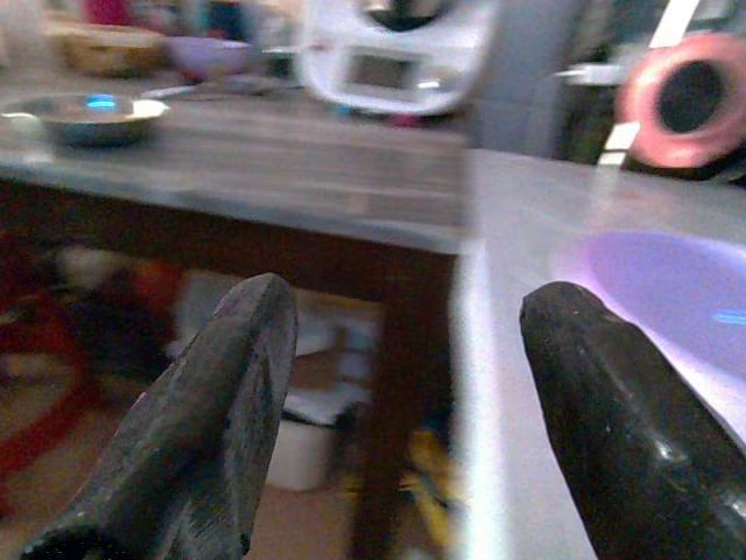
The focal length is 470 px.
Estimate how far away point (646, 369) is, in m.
0.066
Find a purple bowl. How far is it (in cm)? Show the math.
Pixel: (203, 58)
Edge pixels: (171, 57), (251, 61)
Span in pixels = √((251 − 171)² + (61 − 57)²) = 80 px
Real span ≈ 14.4 cm
Distance = focal length × real span / span in pixels = 470 × 14.4 / 80 = 84.6 cm
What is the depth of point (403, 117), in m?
0.730
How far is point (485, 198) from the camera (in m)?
0.469
